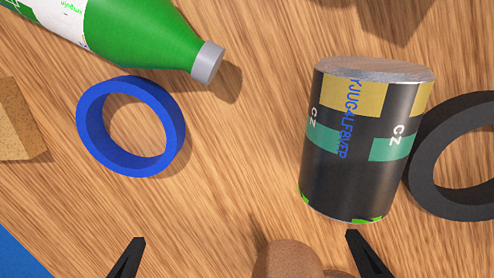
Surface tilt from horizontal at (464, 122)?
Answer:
0°.
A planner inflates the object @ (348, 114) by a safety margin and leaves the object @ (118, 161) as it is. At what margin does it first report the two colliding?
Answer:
110 mm.
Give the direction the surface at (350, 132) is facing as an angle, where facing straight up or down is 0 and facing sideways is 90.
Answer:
24°.
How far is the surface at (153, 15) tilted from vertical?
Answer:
44°.
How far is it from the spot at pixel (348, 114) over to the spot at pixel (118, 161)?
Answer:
216 mm.
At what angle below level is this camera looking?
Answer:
64°.
